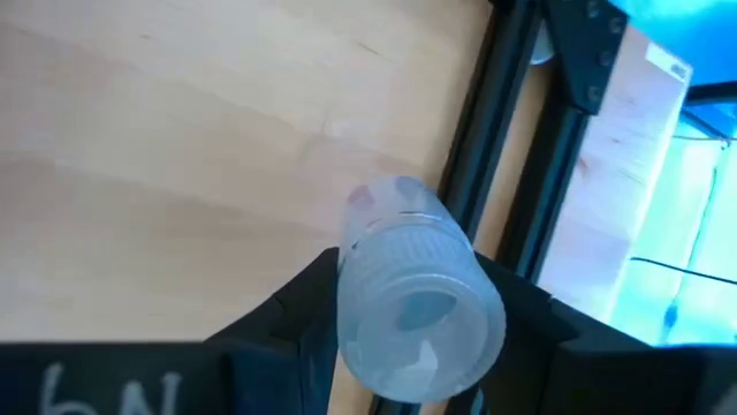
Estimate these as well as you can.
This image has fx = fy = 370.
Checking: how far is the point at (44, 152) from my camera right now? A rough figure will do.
15 cm.
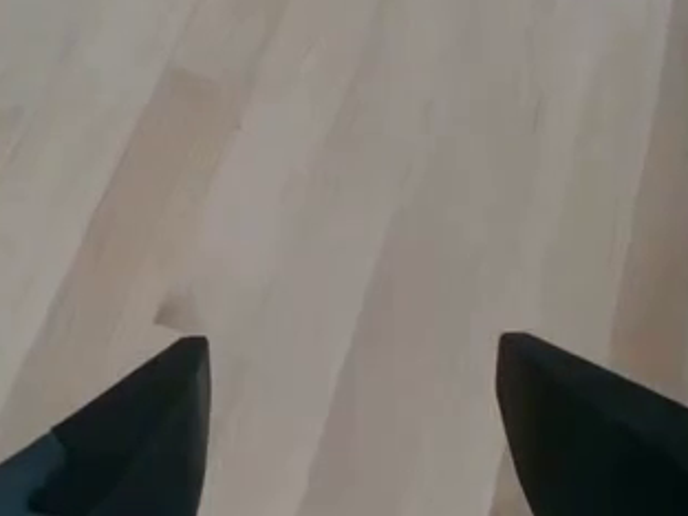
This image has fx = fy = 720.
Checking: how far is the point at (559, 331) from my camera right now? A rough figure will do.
40 cm.
